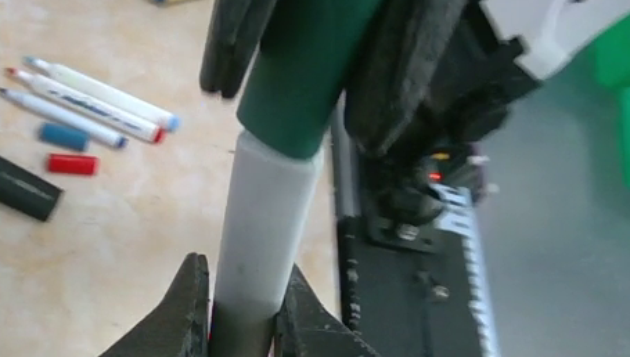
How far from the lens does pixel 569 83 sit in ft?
2.41

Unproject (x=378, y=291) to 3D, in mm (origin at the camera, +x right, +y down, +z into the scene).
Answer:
(46, 84, 450)

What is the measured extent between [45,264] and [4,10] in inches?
7.57

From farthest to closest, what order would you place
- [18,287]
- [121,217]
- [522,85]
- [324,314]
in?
[522,85] > [121,217] > [18,287] > [324,314]

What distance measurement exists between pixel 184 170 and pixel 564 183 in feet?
1.32

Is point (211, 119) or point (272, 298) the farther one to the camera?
point (211, 119)

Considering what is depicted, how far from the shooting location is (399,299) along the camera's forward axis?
45.5 centimetres

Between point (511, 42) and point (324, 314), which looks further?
point (511, 42)

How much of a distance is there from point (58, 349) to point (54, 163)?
115mm

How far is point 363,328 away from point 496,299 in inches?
5.41

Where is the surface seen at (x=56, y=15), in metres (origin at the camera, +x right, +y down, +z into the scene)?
(-0.190, -0.119, 0.421)

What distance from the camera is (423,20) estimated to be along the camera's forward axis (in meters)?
0.06

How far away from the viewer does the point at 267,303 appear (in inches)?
4.65

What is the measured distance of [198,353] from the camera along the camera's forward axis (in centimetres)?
8.8

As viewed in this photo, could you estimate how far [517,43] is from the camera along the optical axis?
0.39 meters

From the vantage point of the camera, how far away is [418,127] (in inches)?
17.97

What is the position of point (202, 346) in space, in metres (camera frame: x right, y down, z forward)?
(-0.018, 0.026, 0.091)

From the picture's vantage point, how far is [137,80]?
1.415ft

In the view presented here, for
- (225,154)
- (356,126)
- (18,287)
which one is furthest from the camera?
(225,154)

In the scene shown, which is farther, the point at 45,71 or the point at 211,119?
the point at 211,119

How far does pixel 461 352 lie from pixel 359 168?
0.530ft

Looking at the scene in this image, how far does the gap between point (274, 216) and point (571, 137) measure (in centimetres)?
64.0

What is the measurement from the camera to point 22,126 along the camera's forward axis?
368 mm
